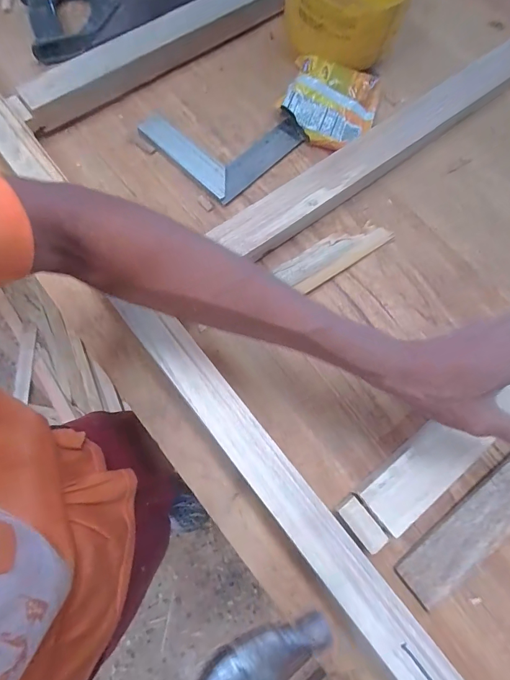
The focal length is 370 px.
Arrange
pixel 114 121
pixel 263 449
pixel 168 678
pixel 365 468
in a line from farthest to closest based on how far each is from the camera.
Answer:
pixel 168 678 > pixel 114 121 > pixel 365 468 > pixel 263 449

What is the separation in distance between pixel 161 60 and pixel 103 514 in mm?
572

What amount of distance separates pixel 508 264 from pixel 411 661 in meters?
0.42

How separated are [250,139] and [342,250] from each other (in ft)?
0.64

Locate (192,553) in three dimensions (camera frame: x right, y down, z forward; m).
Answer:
(-0.215, 0.727, 1.274)

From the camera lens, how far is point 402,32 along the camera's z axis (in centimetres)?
54.3

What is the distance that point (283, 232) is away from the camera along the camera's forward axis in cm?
40.6

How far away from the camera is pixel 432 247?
0.45 meters

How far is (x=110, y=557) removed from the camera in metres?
0.42

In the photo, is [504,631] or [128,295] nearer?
[128,295]

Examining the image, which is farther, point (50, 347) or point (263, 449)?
point (50, 347)

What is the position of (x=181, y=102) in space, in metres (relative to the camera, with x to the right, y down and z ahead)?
(-0.097, -0.313, 0.494)

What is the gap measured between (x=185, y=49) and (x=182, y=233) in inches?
15.60

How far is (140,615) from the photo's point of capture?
1.22m

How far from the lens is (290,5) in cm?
47.6

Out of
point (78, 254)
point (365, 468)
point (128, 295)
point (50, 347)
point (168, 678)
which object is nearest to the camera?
point (78, 254)

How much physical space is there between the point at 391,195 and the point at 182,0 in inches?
14.96

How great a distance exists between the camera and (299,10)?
1.521 feet

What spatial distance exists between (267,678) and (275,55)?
2.148 ft

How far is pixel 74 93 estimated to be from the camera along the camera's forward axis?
0.44m

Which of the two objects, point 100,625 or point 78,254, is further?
point 100,625

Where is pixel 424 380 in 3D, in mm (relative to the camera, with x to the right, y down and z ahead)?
(125, 30, 276)

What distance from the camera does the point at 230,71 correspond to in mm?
515
